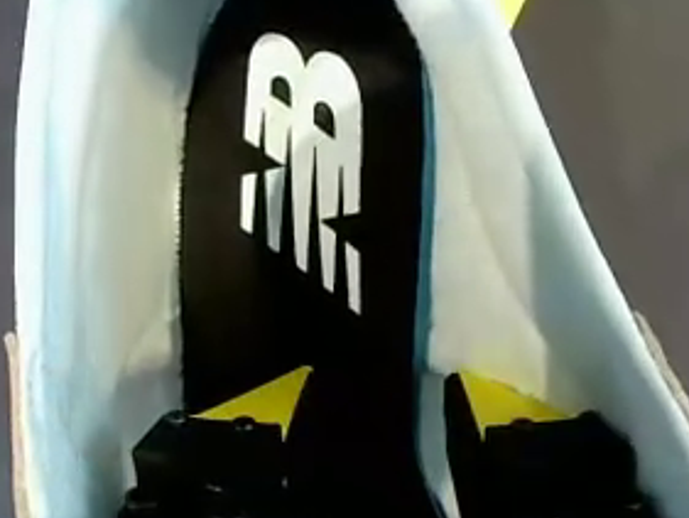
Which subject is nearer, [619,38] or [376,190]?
[376,190]

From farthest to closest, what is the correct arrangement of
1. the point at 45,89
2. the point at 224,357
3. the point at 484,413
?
1. the point at 224,357
2. the point at 484,413
3. the point at 45,89

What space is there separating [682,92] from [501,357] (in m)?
0.110

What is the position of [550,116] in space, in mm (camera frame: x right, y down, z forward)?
(61, -41, 140)

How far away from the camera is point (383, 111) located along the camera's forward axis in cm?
10.8

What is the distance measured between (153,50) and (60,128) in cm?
3.1

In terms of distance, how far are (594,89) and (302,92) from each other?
0.091 meters

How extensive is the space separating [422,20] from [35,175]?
6.3cm

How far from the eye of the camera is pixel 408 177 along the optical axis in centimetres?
10.9

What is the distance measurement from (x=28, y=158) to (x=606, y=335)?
95 millimetres

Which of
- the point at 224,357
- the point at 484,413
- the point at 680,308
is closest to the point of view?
the point at 484,413

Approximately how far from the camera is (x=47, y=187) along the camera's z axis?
2.72 inches

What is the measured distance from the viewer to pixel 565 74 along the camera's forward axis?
0.138 meters

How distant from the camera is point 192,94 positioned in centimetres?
11.1

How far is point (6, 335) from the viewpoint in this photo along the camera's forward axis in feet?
0.557

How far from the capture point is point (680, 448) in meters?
0.065

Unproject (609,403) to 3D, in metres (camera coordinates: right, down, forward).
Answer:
(0.045, 0.027, 0.080)

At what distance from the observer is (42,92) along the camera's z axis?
6.4cm

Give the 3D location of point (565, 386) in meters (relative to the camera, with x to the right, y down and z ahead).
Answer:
(0.040, 0.025, 0.089)

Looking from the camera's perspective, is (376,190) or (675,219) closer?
(376,190)

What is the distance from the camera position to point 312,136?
110 millimetres
